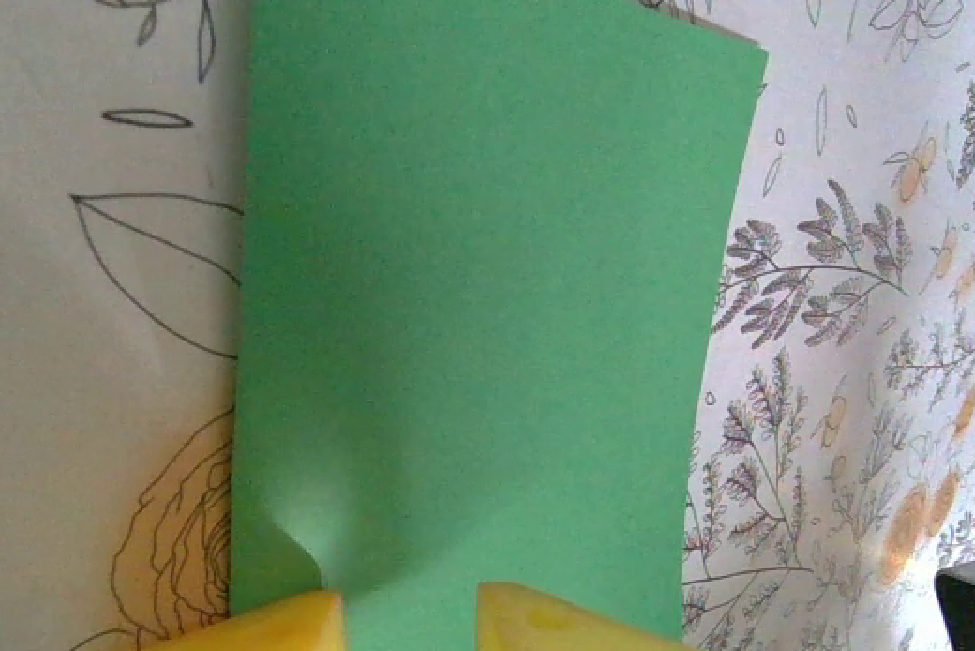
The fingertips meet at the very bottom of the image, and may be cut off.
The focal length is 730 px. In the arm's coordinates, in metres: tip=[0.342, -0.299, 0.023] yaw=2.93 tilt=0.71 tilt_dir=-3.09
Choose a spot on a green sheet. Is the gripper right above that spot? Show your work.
Green sheet: pixel (497, 147)
Spot straight below the gripper: (382, 602)
Error right in the picture ≈ 0.018 m
Error up in the picture ≈ 0.058 m
Picture right, in the arm's axes = (cos(yaw), sin(yaw)) = (cos(2.93), sin(2.93)) = (-0.978, 0.210)
Picture up, in the arm's axes = (-sin(yaw), cos(yaw)) = (-0.210, -0.978)
Move = error right · picture right + error up · picture up = 0.018 · (-0.978, 0.210) + 0.058 · (-0.210, -0.978) = (-0.030, -0.053) m
New position = tip + move = (0.342, -0.299) + (-0.030, -0.053) = (0.312, -0.352) m
Distance to move = √((-0.030)² + (-0.053)²) = 0.061 m
Lined up (within 0.02 m)? 0.061 ≥ 0.02, so no
